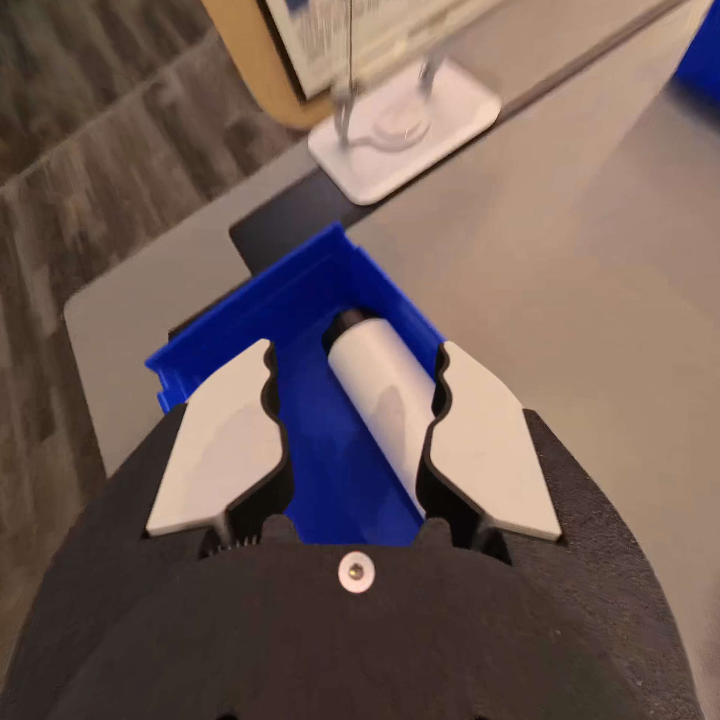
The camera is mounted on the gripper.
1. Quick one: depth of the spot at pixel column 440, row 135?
About 39.3 cm
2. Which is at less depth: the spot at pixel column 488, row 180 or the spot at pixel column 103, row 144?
The spot at pixel column 488, row 180
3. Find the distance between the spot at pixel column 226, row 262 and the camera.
About 41.0 cm
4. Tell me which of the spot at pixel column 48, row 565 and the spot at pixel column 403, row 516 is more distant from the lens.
The spot at pixel column 48, row 565
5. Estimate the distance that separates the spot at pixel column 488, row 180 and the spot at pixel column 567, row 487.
About 39.8 cm
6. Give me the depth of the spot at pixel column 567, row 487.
About 6.8 cm
